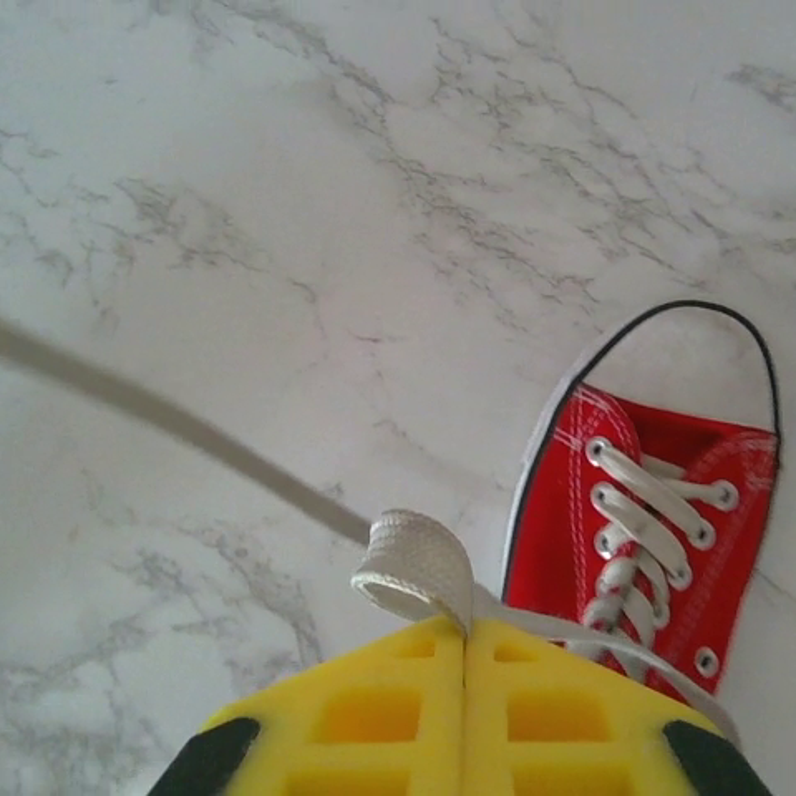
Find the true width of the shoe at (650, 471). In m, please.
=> Roughly 0.085 m
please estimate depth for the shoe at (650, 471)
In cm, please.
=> Roughly 22.9 cm
